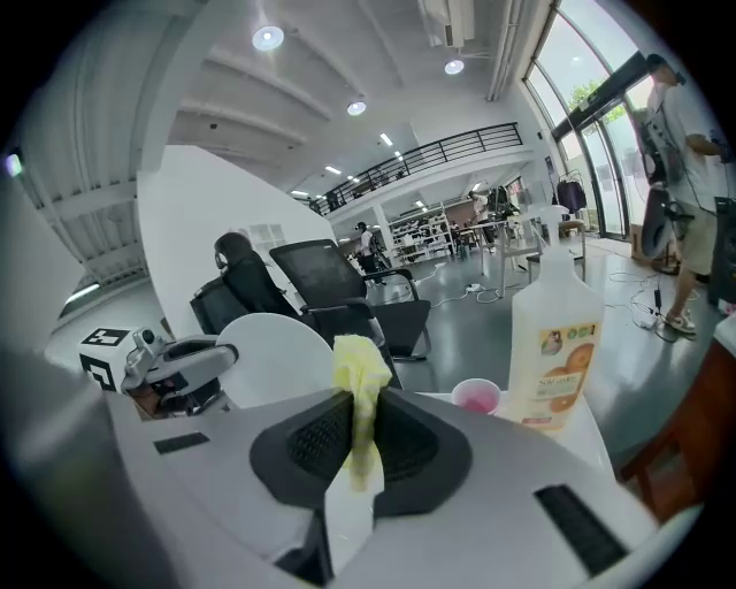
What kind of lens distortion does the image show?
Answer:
Fisheye, with dark rounded corners
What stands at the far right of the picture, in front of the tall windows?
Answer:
A person in a white shirt
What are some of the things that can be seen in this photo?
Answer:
A gripper, a yellow cloth, a plastic bottle, a small cup, black office chairs, ceiling lights, a balcony railing and people.
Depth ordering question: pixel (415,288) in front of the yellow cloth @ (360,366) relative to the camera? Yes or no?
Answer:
no
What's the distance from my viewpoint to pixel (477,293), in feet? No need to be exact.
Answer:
I'd say 6 feet.
